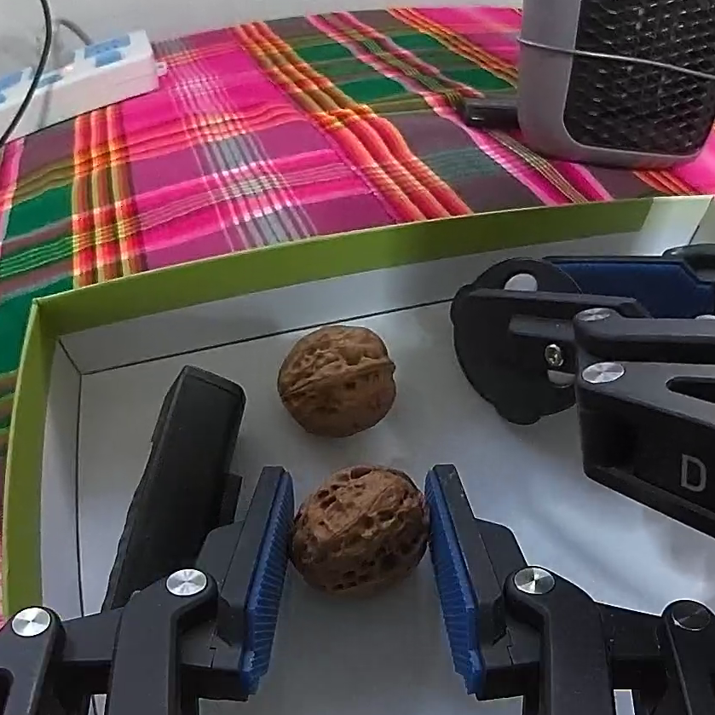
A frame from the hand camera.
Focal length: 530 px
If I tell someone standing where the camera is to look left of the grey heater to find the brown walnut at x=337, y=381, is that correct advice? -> yes
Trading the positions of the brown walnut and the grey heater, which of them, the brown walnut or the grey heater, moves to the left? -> the grey heater
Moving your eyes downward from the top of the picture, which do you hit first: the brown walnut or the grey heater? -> the grey heater
